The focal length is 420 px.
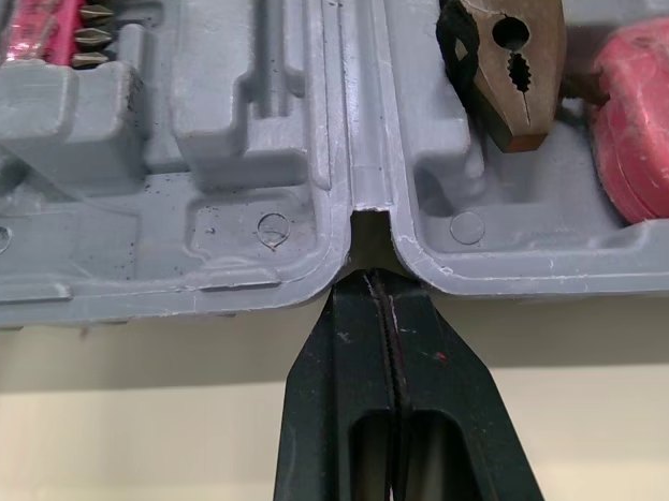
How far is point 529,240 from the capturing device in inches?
3.94

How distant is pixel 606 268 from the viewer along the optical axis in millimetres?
79

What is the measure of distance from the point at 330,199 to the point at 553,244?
0.056 m

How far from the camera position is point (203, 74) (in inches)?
3.92

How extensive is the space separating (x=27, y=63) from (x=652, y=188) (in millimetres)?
147

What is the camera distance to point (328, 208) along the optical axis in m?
0.084

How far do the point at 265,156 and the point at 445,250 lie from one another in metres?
0.048

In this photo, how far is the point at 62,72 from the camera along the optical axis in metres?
0.101

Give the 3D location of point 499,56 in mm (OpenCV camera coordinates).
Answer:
(36, -43, 92)

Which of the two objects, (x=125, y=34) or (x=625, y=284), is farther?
(x=125, y=34)

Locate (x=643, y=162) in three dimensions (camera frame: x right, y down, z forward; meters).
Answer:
(0.064, -0.018, 0.086)

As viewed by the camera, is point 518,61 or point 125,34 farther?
point 125,34

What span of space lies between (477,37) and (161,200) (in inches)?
3.32

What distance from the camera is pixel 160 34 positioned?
11.9cm

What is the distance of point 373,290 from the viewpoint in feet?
0.266

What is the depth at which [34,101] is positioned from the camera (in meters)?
0.100

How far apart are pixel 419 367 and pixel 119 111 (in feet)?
0.296

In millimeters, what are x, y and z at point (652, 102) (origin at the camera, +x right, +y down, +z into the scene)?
(67, -31, 87)

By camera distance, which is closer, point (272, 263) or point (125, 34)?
point (272, 263)

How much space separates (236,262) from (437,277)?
0.132 feet

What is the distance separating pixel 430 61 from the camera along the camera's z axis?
96mm
